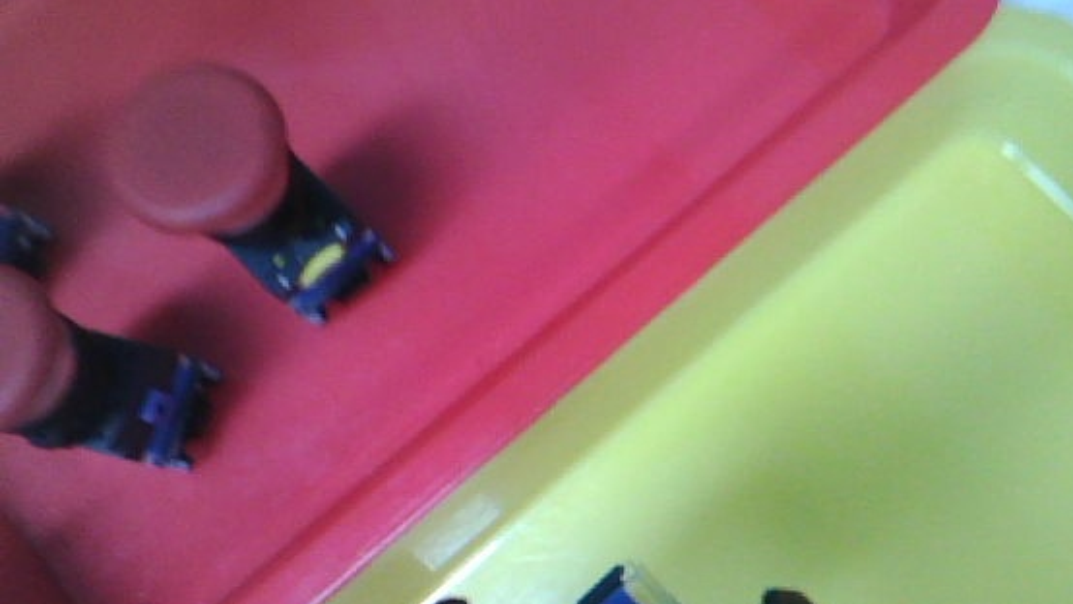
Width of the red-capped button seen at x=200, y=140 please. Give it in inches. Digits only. 1.4
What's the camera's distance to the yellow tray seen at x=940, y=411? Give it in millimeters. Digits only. 256
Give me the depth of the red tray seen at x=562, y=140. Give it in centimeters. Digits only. 27.6
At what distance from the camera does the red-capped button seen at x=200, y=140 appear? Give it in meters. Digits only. 0.198
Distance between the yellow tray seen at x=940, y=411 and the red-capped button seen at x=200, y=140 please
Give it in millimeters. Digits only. 191
